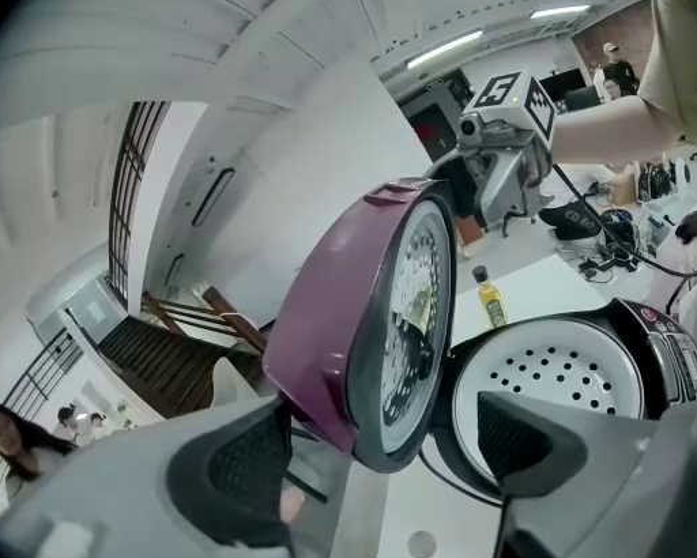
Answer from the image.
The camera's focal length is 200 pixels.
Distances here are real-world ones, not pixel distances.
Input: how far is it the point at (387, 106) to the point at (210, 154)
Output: 2.19 m
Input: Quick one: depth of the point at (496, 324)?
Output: 0.43 m
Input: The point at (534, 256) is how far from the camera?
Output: 1.45 m
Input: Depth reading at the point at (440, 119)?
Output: 4.59 m
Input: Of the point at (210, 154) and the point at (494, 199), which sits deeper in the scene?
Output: the point at (210, 154)
